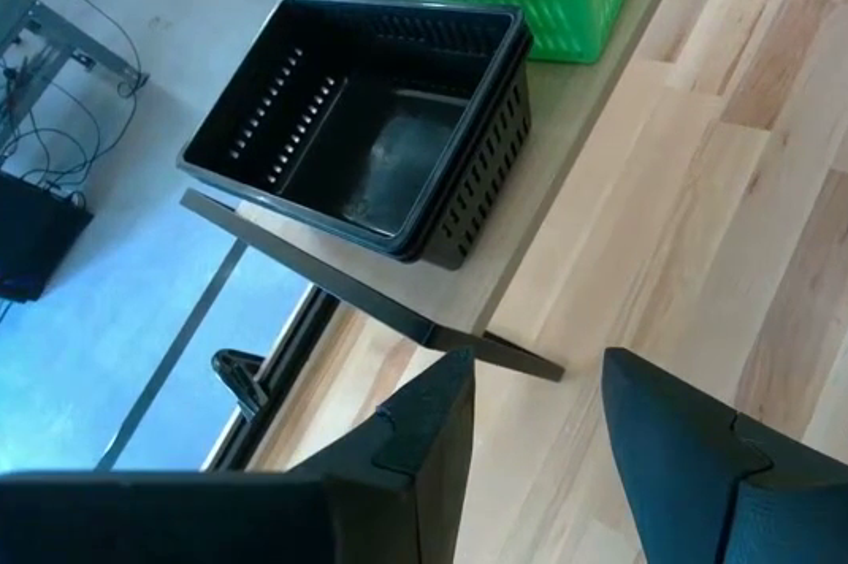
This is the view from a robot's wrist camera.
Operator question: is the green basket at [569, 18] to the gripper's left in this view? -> no
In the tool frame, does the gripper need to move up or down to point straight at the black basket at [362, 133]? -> up
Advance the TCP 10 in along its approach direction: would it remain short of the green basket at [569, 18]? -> no
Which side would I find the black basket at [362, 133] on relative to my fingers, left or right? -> left
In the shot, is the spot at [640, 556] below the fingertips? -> yes
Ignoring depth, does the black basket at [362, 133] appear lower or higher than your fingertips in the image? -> higher
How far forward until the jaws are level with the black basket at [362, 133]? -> 21.0 cm
